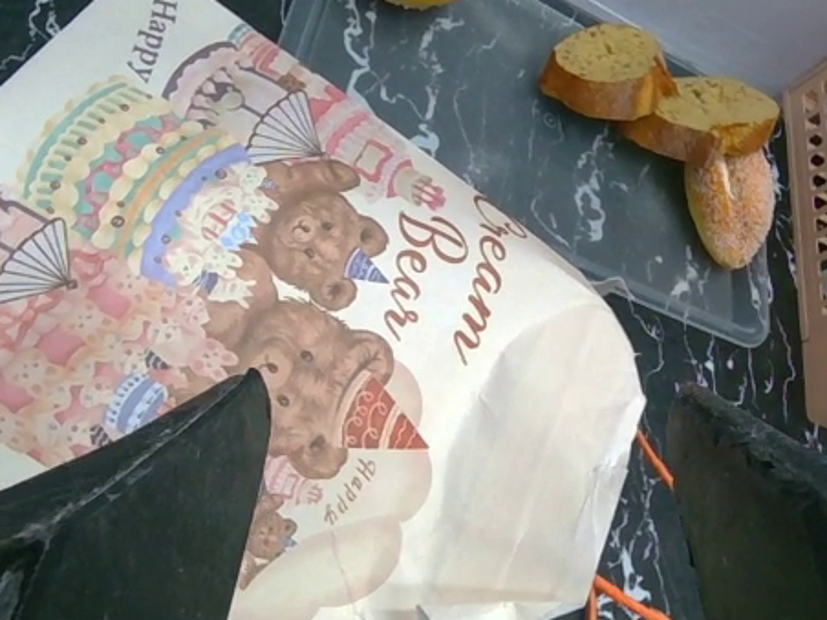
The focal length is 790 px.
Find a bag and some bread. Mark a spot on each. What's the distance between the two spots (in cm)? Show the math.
Bag: at (172, 225), depth ≈ 27.0 cm
Bread: at (604, 74), depth ≈ 53.5 cm
Gap across the image ≈ 23.0 cm
Depth gap = 53.5 − 27.0 = 26.5 cm
Distance = √(gap across the image² + depth gap²) = √(23.0² + 26.5²) = 35.1 cm
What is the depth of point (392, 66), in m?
0.503
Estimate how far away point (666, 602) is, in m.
0.467
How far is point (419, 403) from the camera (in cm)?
29.8
